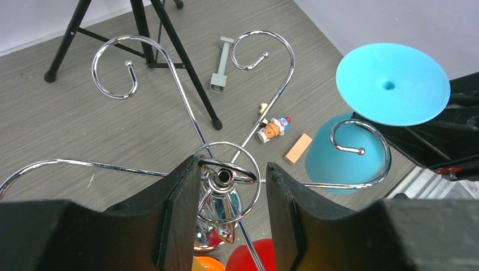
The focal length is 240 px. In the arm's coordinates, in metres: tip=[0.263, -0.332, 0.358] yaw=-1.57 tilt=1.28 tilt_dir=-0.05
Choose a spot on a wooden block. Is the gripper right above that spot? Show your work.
Wooden block: at (303, 142)
Going straight down, the gripper lands at: (234, 166)
Offset right in the image ≈ 0.210 m
Offset up in the image ≈ 0.157 m
Image right, in the arm's axes = (cos(yaw), sin(yaw)) = (cos(-1.57), sin(-1.57)) = (0.001, -1.000)
Image up, in the arm's axes = (-sin(yaw), cos(yaw)) = (1.000, 0.001)
Move = offset right · image right + offset up · image up = 0.210 · (0.001, -1.000) + 0.157 · (1.000, 0.001) = (0.157, -0.210) m
Target = tip + move = (0.263, -0.332) + (0.157, -0.210) = (0.420, -0.542) m
Length of the move = √(0.157² + (-0.210)²) = 0.262 m
Lined up (within 0.02 m)? 0.262 ≥ 0.02, so no
